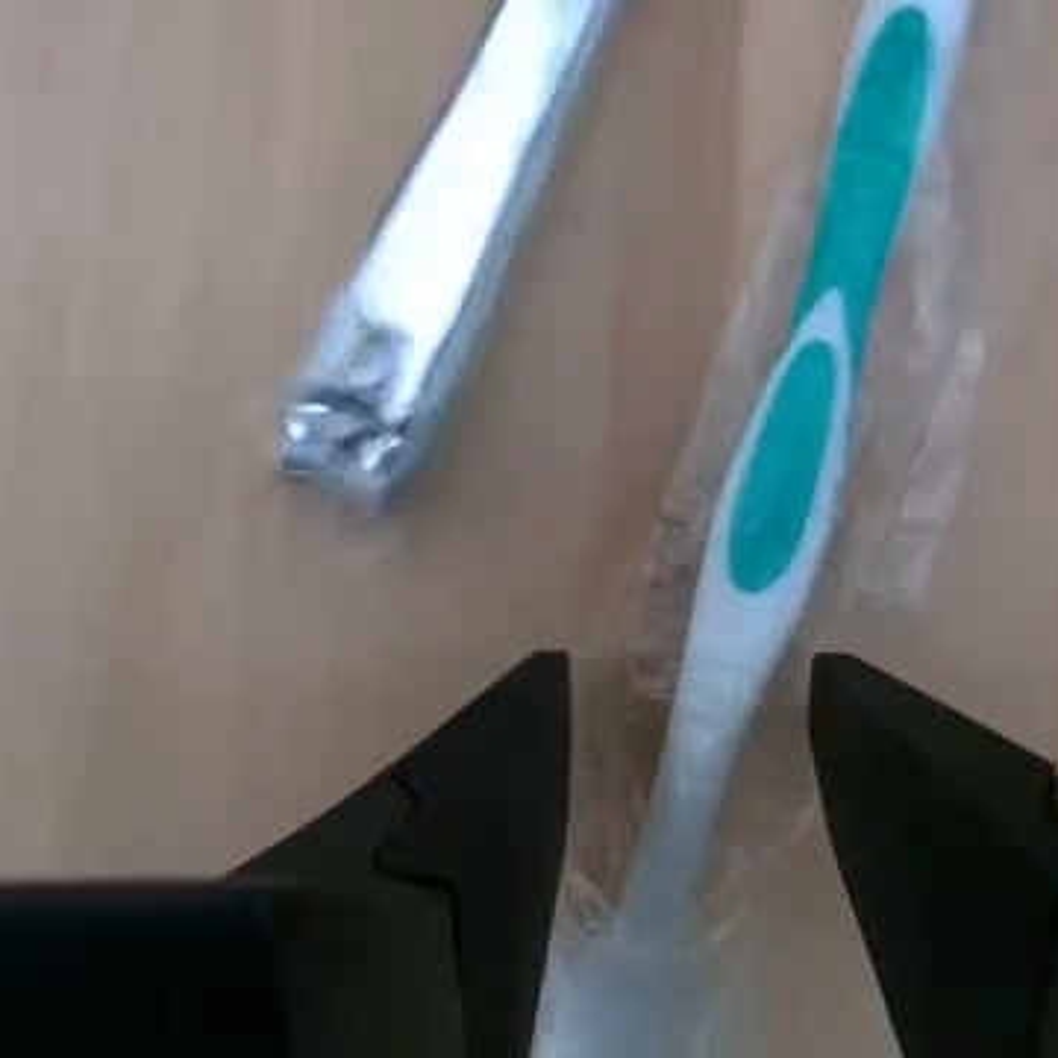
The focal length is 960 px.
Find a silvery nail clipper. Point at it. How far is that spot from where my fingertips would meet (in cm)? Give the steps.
Where the fingertips would meet: at (698, 704), depth ≈ 11.0 cm
Silvery nail clipper: at (442, 248), depth ≈ 11.1 cm
Ahead = object depth − fingertip depth = 11.1 − 11.0 = 0.1 cm
Right of the fingertips ≈ -3.0 cm
Down from the fingertips ≈ -5.3 cm
Distance = √(ahead² + right² + down²) = √(0.1² + (-3.0)² + (-5.3)²) = 6.1 cm
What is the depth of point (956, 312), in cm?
12.3
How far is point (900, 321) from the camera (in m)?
0.123
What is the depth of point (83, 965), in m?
0.035
